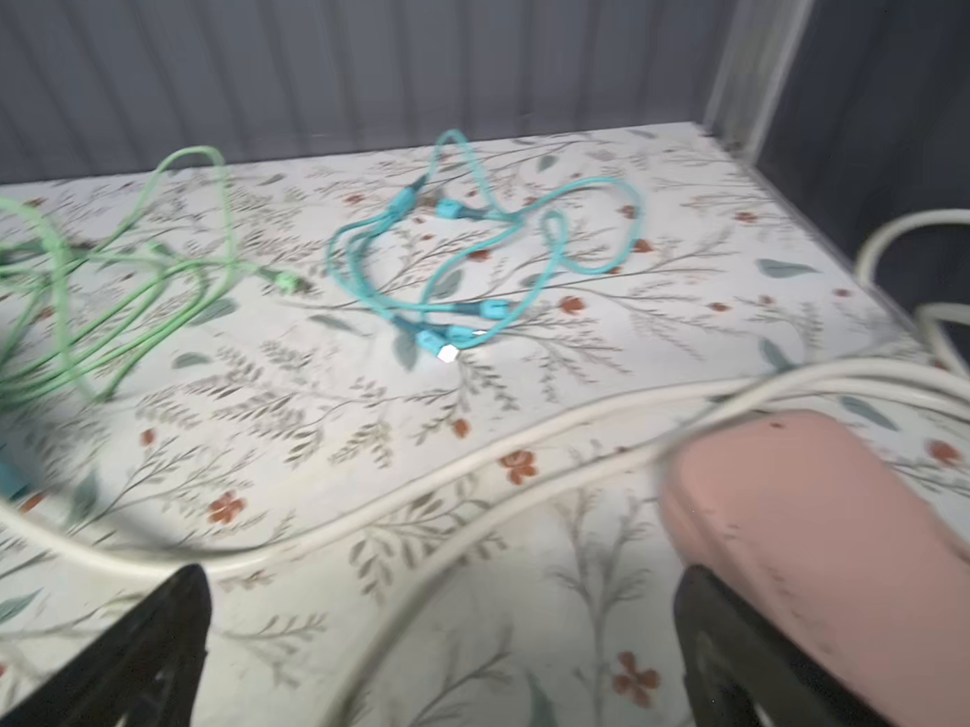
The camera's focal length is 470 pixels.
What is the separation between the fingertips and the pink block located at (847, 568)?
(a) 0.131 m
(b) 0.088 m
a

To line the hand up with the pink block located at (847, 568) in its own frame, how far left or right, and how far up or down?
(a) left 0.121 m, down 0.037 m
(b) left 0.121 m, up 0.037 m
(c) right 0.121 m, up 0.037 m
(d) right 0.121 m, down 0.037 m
d

